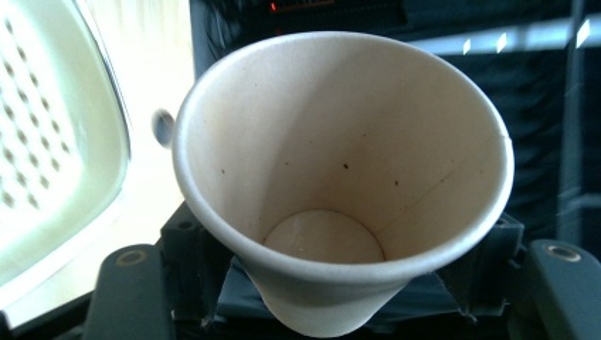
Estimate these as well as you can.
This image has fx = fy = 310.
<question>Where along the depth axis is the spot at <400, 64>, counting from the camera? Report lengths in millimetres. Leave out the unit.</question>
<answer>89</answer>
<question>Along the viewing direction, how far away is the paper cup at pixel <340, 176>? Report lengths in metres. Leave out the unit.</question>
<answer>0.143</answer>
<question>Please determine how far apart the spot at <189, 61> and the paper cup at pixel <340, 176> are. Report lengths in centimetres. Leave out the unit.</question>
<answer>42.2</answer>
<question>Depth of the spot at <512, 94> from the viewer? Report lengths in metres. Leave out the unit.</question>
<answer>1.528</answer>
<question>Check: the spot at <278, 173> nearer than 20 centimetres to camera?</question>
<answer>yes</answer>
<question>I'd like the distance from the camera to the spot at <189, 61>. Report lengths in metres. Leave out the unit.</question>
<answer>0.478</answer>
